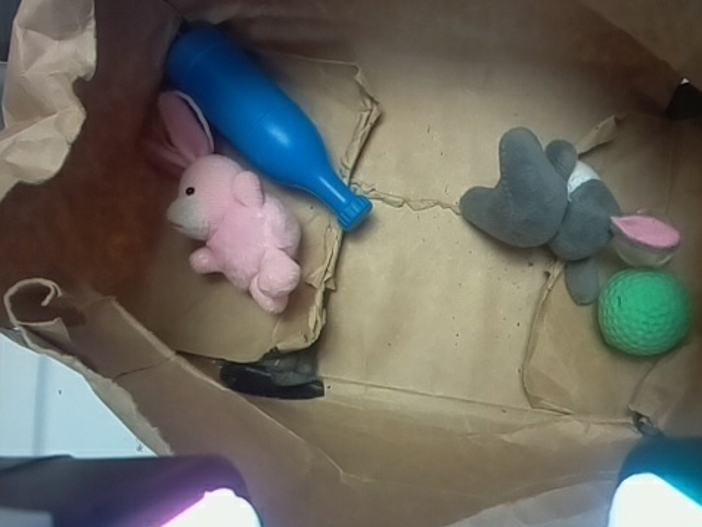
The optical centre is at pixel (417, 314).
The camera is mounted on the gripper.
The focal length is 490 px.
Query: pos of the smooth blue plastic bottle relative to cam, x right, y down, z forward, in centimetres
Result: (-7.3, -9.0, 21.9)
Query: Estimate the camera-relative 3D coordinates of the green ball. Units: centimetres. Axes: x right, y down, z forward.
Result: (10.0, -0.1, 21.2)
